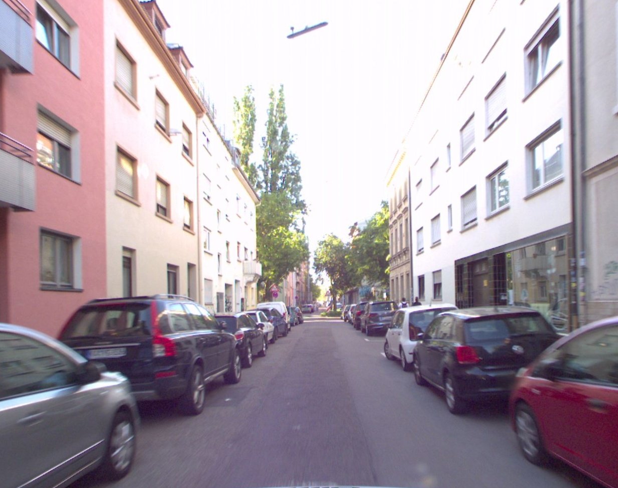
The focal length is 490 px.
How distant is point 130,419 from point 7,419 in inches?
69.6

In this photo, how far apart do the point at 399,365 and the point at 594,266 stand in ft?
15.7

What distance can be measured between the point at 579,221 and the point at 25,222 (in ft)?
39.1

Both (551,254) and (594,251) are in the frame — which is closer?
(594,251)

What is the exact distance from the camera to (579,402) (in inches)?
144

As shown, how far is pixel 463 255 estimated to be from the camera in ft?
64.9

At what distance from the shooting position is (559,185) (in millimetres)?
11888

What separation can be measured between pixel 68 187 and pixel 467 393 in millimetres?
10437

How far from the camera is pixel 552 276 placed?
43.6 feet

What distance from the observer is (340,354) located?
1427 cm

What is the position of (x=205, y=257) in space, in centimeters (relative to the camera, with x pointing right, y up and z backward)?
(-539, -76, -2558)

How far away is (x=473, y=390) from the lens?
630cm

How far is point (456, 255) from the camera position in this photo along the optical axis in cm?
2078

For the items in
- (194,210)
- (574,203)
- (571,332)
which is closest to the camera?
(571,332)

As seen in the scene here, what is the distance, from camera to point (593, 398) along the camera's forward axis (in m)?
3.45

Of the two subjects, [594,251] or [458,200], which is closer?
[594,251]

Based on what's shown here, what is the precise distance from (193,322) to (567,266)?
27.9 feet

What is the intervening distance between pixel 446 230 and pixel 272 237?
35732 mm

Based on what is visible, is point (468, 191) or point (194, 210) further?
point (194, 210)

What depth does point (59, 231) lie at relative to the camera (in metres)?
11.7

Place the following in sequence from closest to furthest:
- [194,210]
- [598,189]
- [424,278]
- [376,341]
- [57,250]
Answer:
1. [598,189]
2. [57,250]
3. [376,341]
4. [194,210]
5. [424,278]

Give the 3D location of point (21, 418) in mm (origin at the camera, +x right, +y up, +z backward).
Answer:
(-1800, -1083, -2972)

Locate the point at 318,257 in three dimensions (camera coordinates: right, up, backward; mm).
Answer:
(1293, -1790, -61100)
